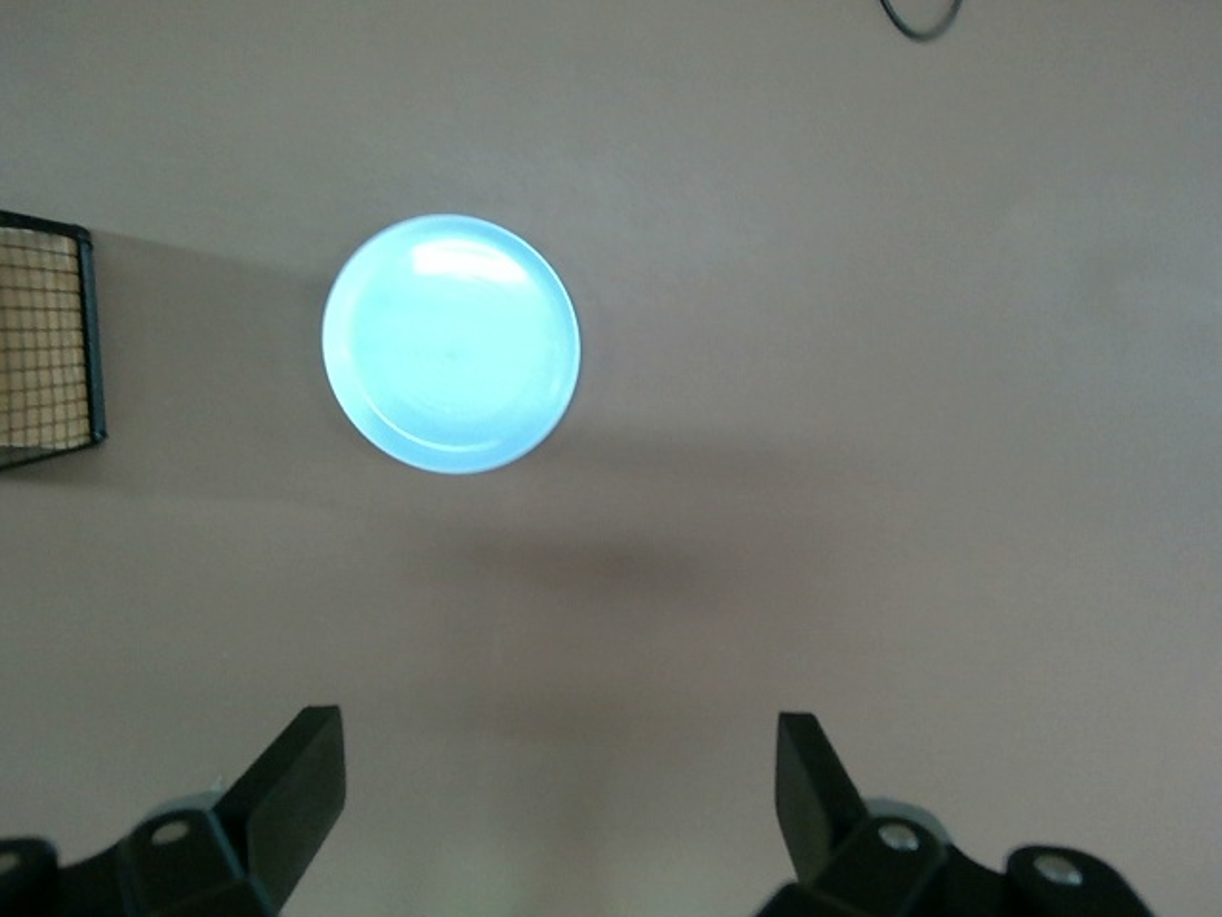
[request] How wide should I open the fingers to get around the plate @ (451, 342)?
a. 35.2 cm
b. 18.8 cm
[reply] b
